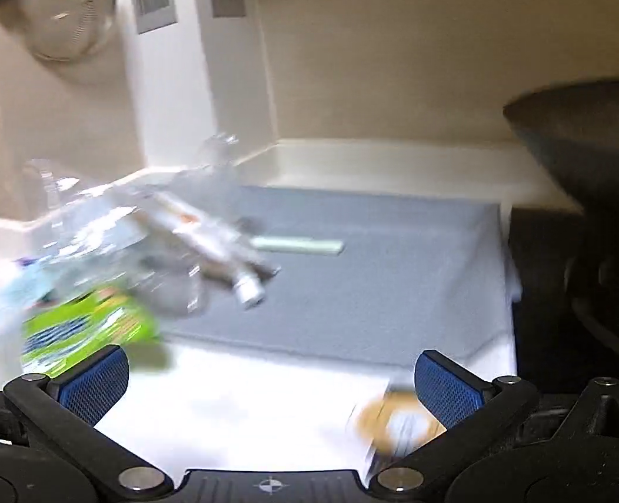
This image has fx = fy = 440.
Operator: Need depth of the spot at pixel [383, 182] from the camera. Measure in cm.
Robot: about 63.1 cm
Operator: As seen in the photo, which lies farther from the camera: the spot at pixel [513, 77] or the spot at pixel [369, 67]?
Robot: the spot at pixel [369, 67]
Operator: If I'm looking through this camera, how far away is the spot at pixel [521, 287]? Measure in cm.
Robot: about 32.8 cm
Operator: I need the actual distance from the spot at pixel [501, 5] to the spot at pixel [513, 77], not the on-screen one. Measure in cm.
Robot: about 9.9 cm
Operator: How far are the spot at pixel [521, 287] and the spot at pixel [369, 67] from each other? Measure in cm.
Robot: about 39.6 cm
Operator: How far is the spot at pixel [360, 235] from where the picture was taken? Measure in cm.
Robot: about 45.0 cm
